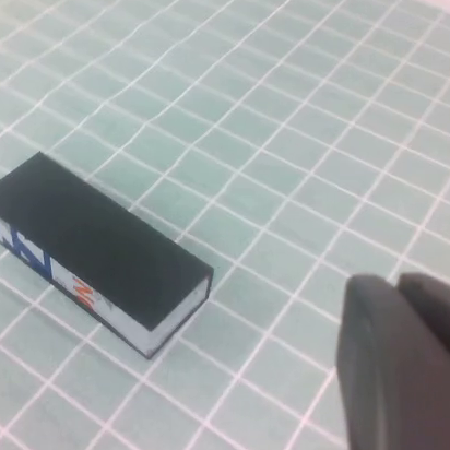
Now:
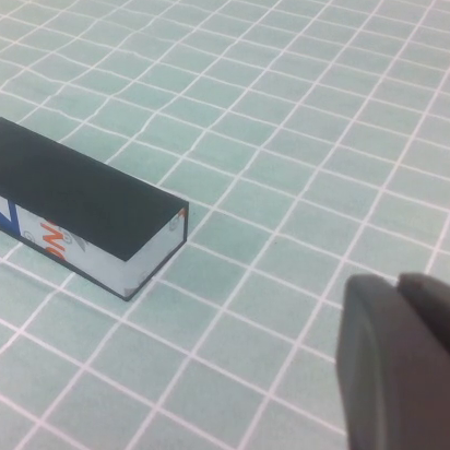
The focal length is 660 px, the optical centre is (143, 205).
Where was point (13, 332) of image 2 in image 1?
[42, 384]
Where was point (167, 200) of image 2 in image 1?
[193, 264]
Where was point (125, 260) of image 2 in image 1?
[149, 330]
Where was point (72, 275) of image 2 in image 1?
[99, 326]
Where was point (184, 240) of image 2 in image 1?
[205, 297]
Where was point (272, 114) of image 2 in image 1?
[303, 156]
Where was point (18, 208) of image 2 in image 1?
[51, 258]
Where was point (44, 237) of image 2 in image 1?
[74, 287]
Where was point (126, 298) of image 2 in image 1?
[147, 356]
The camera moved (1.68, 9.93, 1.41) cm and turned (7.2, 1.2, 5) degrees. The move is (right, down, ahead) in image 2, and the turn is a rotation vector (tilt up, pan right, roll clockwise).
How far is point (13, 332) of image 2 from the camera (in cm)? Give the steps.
Match in image 1: (42, 384)
Lens distortion: small
Without the rotation = (42, 384) rotated by (-7.2, -1.2, -5) degrees = (43, 487)
Parallax in y = 487 - 332 = 155 px
Pixels from centre = 487 - 205 = 282 px
Depth = (focal length * move down - pixels from centre * move ahead) / parallax = (660 * 9.93 - 282 * 1.41) / 155 = (6553.8 - 397.62) / 155 = 6156.18 / 155 = 39.7 cm
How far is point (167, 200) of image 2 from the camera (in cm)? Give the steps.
Match in image 1: (193, 264)
Lens distortion: small
Without the rotation = (193, 264) rotated by (-7.2, -1.2, -5) degrees = (189, 345)
Parallax in y = 345 - 200 = 145 px
Pixels from centre = 345 - 205 = 140 px
Depth = (focal length * move down - pixels from centre * move ahead) / parallax = (660 * 9.93 - 140 * 1.41) / 145 = (6553.8 - 197.4) / 145 = 6356.4 / 145 = 43.8 cm
